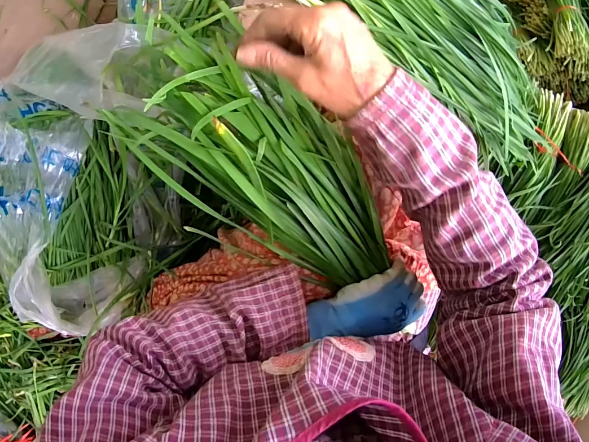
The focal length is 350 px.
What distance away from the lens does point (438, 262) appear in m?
0.31

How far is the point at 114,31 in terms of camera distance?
1.257 ft

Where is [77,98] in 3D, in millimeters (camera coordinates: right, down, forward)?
(-322, -177, 419)

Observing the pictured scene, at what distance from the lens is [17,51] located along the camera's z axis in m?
0.60

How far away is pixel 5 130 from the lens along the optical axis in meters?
0.48

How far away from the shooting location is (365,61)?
0.21 meters

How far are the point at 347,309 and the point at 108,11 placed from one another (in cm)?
86.0

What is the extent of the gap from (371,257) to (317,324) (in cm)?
9.5

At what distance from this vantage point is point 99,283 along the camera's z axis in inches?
24.33

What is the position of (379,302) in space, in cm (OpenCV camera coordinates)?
(9.4, 9.1, 36.8)

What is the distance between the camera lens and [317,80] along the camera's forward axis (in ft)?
0.72

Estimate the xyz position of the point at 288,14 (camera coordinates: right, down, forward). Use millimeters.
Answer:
(0, -142, 210)

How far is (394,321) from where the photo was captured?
0.36 metres

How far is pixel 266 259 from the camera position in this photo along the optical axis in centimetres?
40.5

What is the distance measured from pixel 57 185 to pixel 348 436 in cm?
58.6

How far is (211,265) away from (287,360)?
202 millimetres
